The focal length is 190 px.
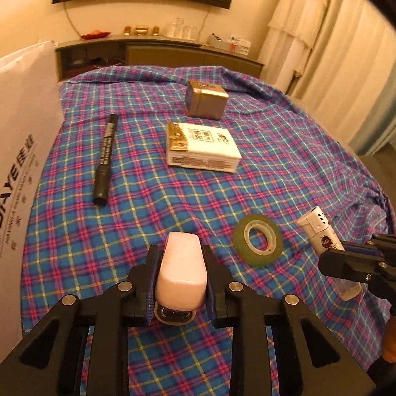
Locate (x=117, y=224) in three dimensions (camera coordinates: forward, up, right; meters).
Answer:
(0.138, -0.021, -0.064)

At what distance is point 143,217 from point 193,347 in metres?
0.11

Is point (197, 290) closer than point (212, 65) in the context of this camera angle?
Yes

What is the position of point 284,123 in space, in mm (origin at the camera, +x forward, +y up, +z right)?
(304, 137, 163)

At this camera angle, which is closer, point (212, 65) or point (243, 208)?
point (243, 208)

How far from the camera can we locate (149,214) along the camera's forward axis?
0.15m

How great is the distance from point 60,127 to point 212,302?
253 millimetres

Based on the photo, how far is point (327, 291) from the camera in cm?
14.6

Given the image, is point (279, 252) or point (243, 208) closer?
point (279, 252)

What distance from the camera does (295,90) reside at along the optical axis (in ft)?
4.88

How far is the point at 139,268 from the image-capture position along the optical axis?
0.292 feet

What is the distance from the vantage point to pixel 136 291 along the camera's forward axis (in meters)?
0.07

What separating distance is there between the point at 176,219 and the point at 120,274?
0.06 metres

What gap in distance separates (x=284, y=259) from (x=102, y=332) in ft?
0.52

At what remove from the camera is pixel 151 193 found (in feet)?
0.54

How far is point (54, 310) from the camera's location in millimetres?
48

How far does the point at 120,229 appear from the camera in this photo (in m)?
0.14
